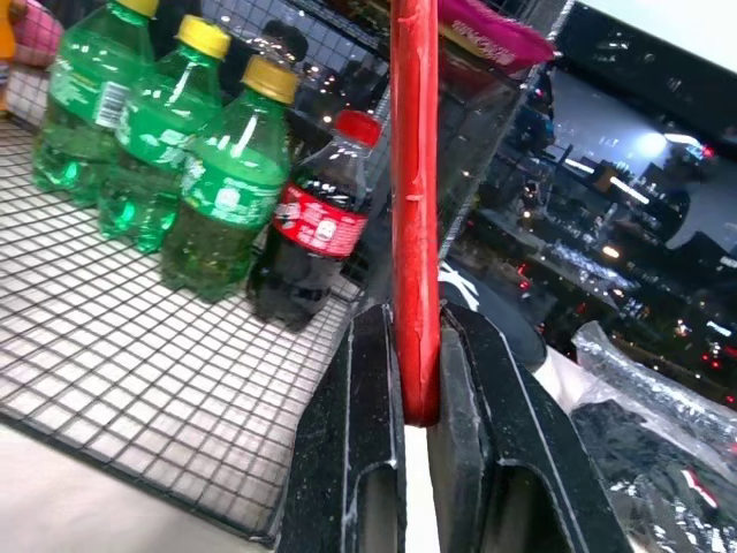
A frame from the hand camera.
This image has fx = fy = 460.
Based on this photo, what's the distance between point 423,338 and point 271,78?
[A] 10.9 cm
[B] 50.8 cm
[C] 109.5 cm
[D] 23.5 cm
[D]
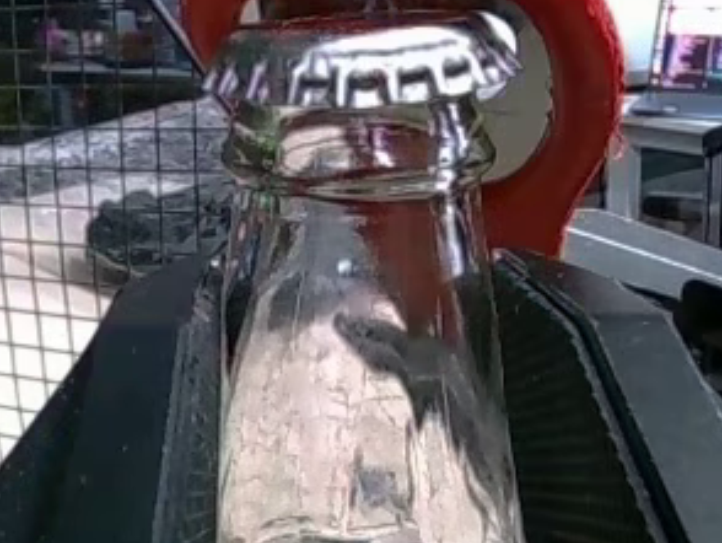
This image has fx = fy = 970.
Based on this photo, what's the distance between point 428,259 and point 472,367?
1.1 cm
